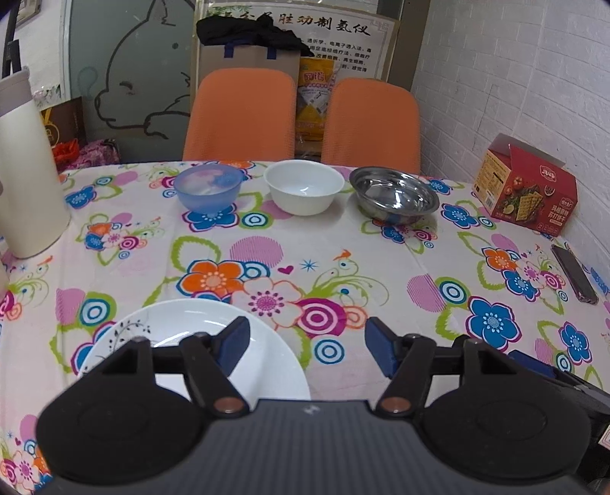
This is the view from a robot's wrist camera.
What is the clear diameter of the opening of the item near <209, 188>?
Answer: 95 millimeters.
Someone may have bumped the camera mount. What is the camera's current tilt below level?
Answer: 40°.
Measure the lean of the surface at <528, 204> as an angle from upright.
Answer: 1°.
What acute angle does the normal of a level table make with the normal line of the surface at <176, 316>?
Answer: 53°.
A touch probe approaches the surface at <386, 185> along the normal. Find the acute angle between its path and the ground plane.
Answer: 56°.
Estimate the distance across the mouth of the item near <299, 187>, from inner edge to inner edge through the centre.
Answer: 106 millimeters.
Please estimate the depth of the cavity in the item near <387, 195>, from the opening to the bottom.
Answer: 31 millimeters.
